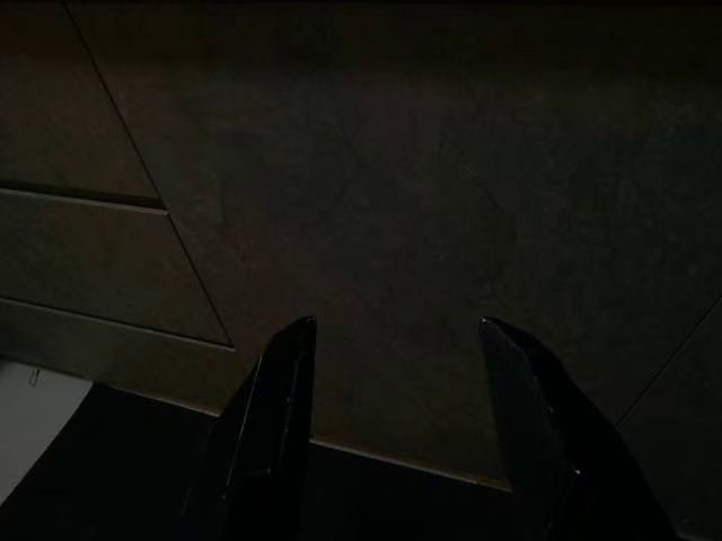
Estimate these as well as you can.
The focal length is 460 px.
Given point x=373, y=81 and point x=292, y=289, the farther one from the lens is point x=292, y=289.
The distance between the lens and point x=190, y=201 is 44.5 cm.
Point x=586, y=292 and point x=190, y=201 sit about 37.0 cm from each other.
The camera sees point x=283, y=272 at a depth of 48.3 cm.
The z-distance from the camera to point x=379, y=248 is 41.4 cm.
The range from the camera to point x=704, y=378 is 42.4 cm.
